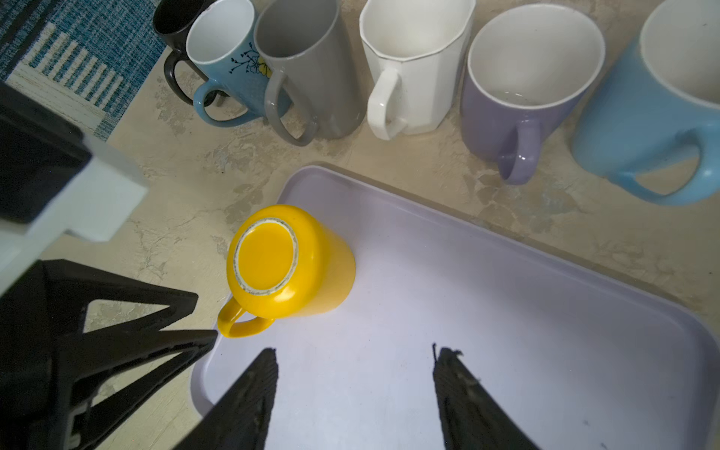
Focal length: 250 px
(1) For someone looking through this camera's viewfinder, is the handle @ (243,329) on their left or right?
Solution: left
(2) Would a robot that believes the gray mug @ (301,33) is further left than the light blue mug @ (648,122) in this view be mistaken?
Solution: no
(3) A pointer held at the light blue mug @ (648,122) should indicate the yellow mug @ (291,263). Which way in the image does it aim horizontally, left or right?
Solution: left
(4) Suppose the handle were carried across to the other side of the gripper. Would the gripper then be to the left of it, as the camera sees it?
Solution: yes
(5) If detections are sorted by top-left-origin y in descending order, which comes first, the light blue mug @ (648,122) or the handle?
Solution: the handle
